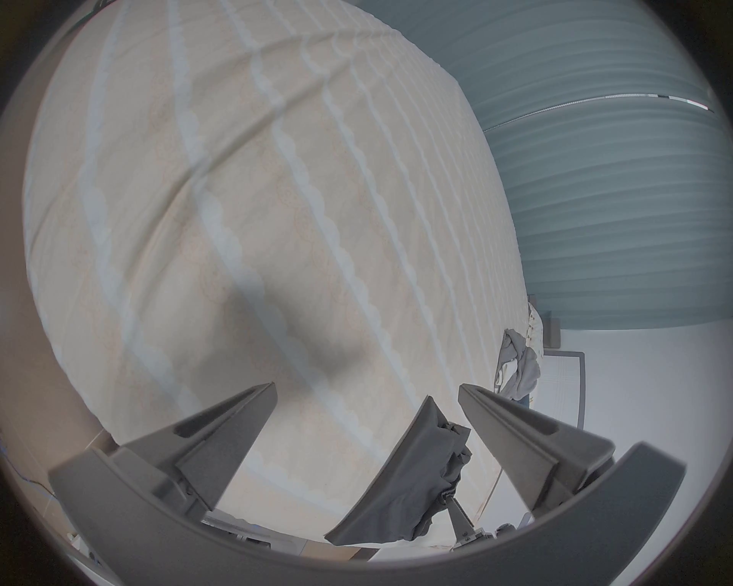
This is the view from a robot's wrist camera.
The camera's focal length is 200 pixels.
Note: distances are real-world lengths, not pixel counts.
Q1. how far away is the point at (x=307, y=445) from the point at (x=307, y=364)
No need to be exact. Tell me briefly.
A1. Around 3 inches, point to point.

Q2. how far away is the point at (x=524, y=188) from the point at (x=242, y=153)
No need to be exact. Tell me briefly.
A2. Around 62 inches, point to point.

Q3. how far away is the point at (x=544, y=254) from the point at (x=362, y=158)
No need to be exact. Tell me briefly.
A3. Around 65 inches, point to point.

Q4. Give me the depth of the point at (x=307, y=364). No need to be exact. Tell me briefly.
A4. 6 inches or so.

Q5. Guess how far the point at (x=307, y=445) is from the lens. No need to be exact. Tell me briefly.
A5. Estimated at 5 inches.

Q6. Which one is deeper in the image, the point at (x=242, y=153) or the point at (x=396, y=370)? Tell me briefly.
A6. The point at (x=396, y=370) is the more distant one.

